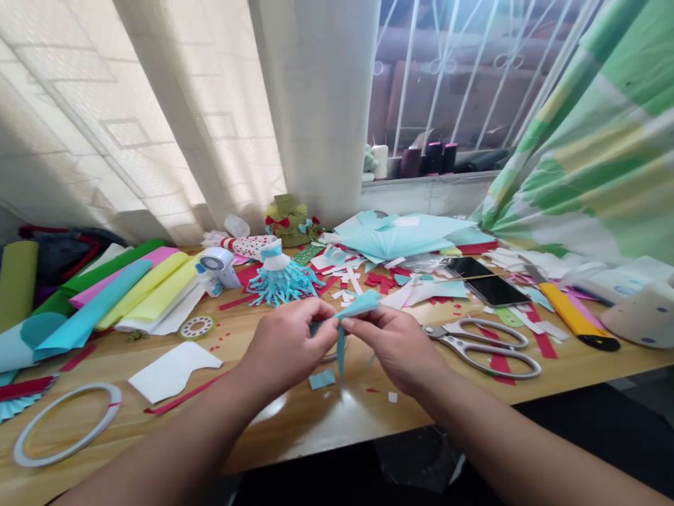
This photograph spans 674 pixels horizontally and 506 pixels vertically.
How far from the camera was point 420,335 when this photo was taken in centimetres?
21.2

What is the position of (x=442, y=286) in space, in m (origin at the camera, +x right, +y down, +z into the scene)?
(0.199, 0.083, 0.439)

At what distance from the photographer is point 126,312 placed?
375 millimetres

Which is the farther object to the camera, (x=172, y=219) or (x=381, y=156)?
(x=381, y=156)

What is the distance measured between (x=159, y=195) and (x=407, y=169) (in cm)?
66.6

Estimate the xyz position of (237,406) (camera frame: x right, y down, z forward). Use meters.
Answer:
(-0.076, 0.155, 0.164)

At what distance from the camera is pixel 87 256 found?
1.565ft

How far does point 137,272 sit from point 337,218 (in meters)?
0.531

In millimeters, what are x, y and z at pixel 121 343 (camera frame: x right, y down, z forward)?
(-362, 200, 342)

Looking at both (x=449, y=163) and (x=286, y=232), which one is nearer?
(x=286, y=232)

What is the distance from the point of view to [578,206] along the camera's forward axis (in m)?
0.456

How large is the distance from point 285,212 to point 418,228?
37.0 cm

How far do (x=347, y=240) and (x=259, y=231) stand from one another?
11.04 inches

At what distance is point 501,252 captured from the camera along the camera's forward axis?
1.853 ft

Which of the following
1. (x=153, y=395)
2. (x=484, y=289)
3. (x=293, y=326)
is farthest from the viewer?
(x=484, y=289)

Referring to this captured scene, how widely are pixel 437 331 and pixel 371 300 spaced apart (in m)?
0.200

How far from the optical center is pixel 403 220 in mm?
666

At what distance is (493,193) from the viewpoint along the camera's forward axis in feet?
1.907

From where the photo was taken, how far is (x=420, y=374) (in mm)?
189

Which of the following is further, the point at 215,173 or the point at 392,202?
the point at 392,202

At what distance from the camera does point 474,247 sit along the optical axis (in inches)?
23.82

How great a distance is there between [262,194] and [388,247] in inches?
14.71

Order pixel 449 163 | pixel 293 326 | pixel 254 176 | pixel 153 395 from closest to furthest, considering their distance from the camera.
1. pixel 293 326
2. pixel 153 395
3. pixel 254 176
4. pixel 449 163
